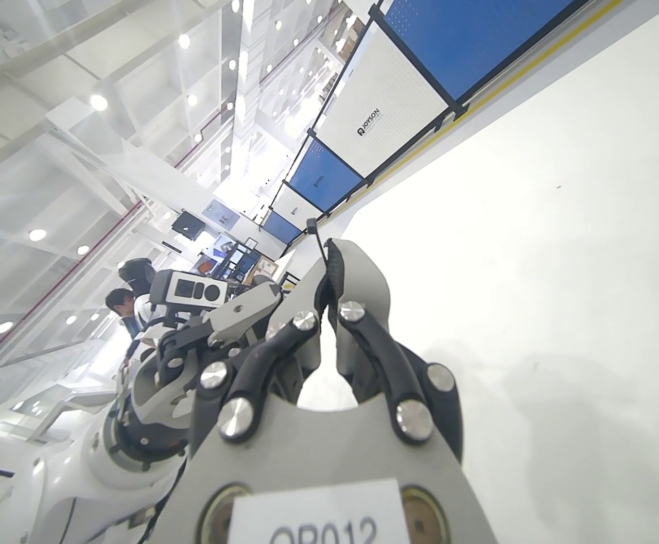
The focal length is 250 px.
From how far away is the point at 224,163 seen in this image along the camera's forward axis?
21.967 feet

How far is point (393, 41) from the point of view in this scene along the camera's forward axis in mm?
1912

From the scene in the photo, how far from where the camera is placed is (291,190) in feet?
13.823

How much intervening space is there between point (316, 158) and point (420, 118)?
1.499m

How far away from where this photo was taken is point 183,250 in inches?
221.64

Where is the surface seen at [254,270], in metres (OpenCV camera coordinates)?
(-0.613, 0.078, 1.821)

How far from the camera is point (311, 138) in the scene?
308.5 centimetres

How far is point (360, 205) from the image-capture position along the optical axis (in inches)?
121.73

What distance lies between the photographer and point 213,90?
5852 millimetres

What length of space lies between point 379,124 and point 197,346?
9.483 ft

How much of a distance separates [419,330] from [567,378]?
0.432 feet

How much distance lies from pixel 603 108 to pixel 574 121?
23mm

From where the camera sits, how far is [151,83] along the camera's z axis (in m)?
4.756

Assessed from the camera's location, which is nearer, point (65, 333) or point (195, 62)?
point (195, 62)

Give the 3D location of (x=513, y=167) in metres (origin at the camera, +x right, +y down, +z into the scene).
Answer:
(0.230, -0.118, 0.296)

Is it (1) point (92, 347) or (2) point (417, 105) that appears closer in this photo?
(2) point (417, 105)

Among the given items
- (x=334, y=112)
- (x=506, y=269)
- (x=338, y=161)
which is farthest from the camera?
(x=338, y=161)
